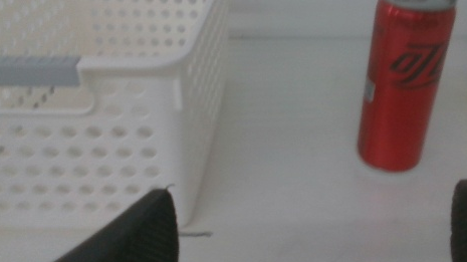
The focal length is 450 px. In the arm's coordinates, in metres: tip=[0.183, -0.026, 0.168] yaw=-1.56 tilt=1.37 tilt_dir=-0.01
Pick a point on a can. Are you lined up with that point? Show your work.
Can: pixel (404, 76)
Going straight down, the gripper lands: below the picture
Offset right in the picture ≈ 0.078 m
Offset up in the picture ≈ 0.205 m
Picture right, in the arm's axes = (cos(yaw), sin(yaw)) = (cos(-1.56), sin(-1.56)) = (0.011, -1.000)
Picture up, in the arm's axes = (-sin(yaw), cos(yaw)) = (1.000, 0.011)
Move = offset right × picture right + offset up × picture up = 0.078 × (0.011, -1.000) + 0.205 × (1.000, 0.011) = (0.206, -0.076) m
Goal = tip + move = (0.183, -0.026) + (0.206, -0.076) = (0.389, -0.102) m
Distance to move = √(0.206² + (-0.076)²) = 0.220 m
Lined up (within 0.02 m)? 0.220 ≥ 0.02, so no
